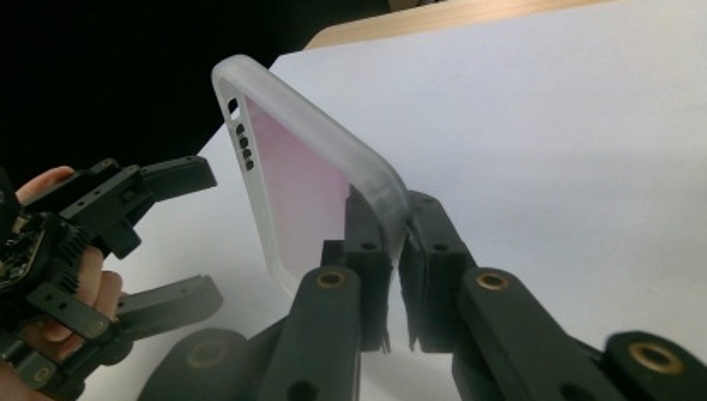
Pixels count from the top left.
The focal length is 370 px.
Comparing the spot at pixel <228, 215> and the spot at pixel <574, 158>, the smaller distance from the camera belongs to the spot at pixel <574, 158>.
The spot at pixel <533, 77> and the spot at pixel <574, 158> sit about 9.1cm from each other.
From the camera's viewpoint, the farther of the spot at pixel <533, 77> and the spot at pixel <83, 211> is the spot at pixel <533, 77>.
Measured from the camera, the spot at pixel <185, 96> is 85.9cm away.
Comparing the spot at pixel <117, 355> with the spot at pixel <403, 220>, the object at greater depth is the spot at pixel <117, 355>.
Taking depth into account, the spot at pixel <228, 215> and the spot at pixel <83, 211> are 18.9cm apart.
